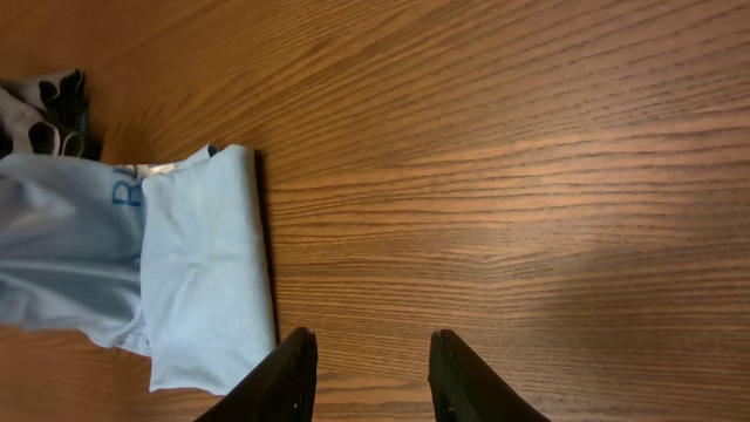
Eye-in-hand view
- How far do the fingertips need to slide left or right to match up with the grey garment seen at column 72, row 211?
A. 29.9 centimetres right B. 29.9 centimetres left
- B
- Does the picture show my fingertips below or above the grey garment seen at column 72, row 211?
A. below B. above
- A
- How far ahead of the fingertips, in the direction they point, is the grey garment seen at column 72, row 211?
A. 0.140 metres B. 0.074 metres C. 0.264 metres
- C
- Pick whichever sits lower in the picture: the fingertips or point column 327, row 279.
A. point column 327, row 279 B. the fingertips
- B
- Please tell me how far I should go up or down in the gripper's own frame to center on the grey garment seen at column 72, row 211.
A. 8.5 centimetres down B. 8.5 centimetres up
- A
